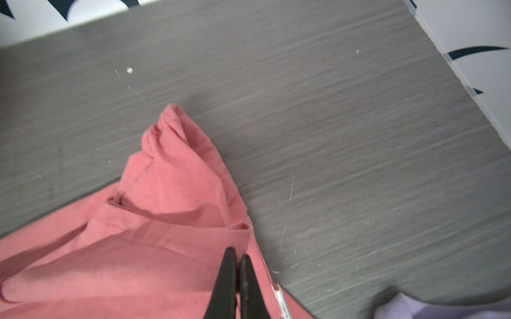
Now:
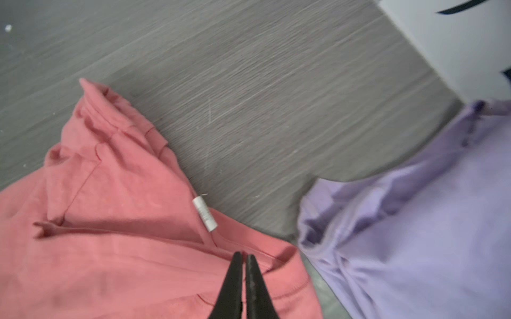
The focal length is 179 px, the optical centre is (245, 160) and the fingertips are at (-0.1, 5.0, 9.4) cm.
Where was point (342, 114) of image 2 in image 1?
[430, 225]
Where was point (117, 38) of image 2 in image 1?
[217, 97]
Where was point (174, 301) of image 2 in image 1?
out of view
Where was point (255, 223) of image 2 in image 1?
[323, 318]
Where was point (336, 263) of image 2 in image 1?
out of view
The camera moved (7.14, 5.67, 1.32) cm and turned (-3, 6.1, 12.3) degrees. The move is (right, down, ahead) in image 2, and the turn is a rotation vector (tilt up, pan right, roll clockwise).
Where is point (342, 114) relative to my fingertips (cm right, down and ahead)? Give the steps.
Match in image 1: (430, 225)
Lens distortion: small, but non-square pixels can throw off triangulation
Depth ≈ 18.7 cm
Right of the camera ≈ 10.2 cm
Down from the camera ≈ -4.5 cm
From the fingertips = (right, down, depth) − fingertips = (10.2, -4.5, 18.7) − (-0.1, 5.0, 9.4) = (10.3, -9.5, 9.3) cm
Between the fingers? no
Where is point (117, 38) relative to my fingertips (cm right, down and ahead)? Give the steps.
Match in image 1: (217, 97)
Lens distortion: small
Corrected for the turn = (217, 97) rotated by (3, -6.1, -12.3) degrees = (182, 94)
Shift in x = 182 − 117 = 65 px
Pixels from centre = 182 − 245 = -63 px
Depth = (focal length × move right − pixels from centre × move ahead) ÷ shift = (179 × 7.14 − (-63) × 1.32) ÷ 65 = (1278.06 − (-83.16)) ÷ 65 = 1361.22 ÷ 65 = 20.9 cm
Right of the camera ≈ -14.9 cm
Down from the camera ≈ -13.5 cm
From the fingertips = (right, down, depth) − fingertips = (-14.9, -13.5, 20.9) − (-0.1, 5.0, 9.4) = (-14.8, -18.5, 11.5) cm
Between the fingers? no
